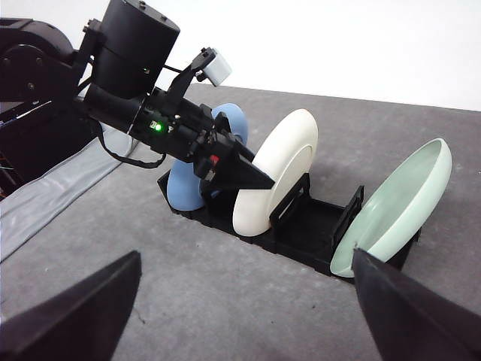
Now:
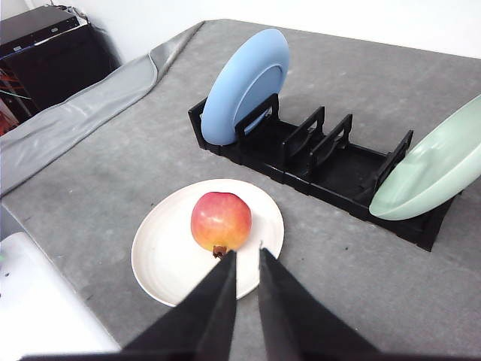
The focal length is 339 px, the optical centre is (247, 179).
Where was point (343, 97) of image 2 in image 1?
hidden
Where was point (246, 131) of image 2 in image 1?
[213, 196]
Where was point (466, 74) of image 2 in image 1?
[415, 121]
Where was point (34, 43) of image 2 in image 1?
[16, 117]
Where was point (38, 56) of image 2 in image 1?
[20, 129]
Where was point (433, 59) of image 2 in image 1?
[385, 110]
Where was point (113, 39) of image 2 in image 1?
hidden
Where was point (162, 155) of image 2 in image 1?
[136, 223]
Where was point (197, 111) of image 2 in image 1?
[166, 180]
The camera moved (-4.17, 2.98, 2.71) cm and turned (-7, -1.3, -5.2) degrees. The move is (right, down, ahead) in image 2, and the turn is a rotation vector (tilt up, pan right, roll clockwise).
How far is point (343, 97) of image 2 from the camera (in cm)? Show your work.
In image 1: hidden, so can't triangulate
Estimated depth ≈ 66.7 cm
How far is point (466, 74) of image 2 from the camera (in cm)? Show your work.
In image 1: (415, 121)
Lens distortion: small
With the camera's turn undone = (415, 121) rotated by (7, 1.3, 5.2) degrees = (436, 93)
Parallax in x = 436 - 466 = -30 px
Pixels from centre = 436 - 247 = 189 px
Depth = (focal length · move right - pixels from centre · move ahead) / parallax = (339 · (-4.17) - 189 · 2.71) / (-30) = (-1413.63 - 512.19) / (-30) = -1925.82 / (-30) = 64.2 cm
